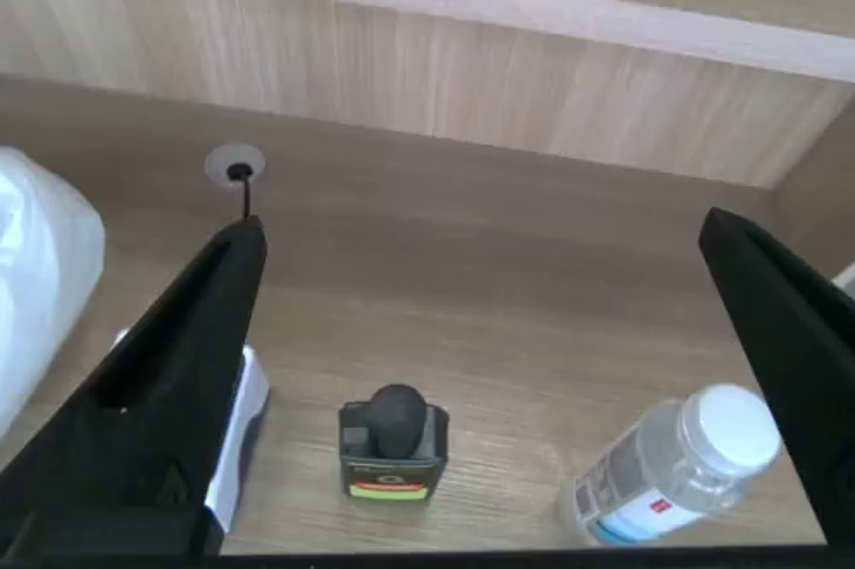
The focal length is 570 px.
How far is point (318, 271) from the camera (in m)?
0.503
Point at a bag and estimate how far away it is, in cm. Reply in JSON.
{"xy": [21, 280], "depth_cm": 37.4}
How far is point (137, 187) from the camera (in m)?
0.537
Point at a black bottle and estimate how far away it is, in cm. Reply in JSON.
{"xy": [393, 426], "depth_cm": 30.4}
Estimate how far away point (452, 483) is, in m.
0.413
